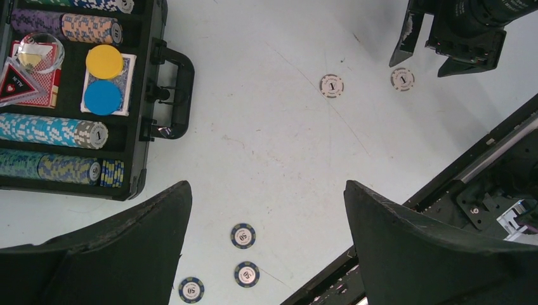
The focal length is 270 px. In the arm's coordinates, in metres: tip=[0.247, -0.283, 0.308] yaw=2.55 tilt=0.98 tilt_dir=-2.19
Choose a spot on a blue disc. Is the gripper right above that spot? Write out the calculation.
Blue disc: pixel (103, 93)
Where the gripper would land: (263, 182)
Gap right in the picture ≈ -0.226 m
Gap up in the picture ≈ 0.126 m
Picture right, in the arm's axes = (cos(yaw), sin(yaw)) = (cos(2.55), sin(2.55)) = (-0.830, 0.558)
Picture up, in the arm's axes = (-sin(yaw), cos(yaw)) = (-0.558, -0.830)
Move = gap right × picture right + gap up × picture up = -0.226 × (-0.830, 0.558) + 0.126 × (-0.558, -0.830) = (0.117, -0.231) m
New position = tip + move = (0.247, -0.283) + (0.117, -0.231) = (0.364, -0.514) m
Distance to move = √(0.117² + (-0.231)²) = 0.259 m
Lined up (within 0.02 m)? 0.259 ≥ 0.02, so no
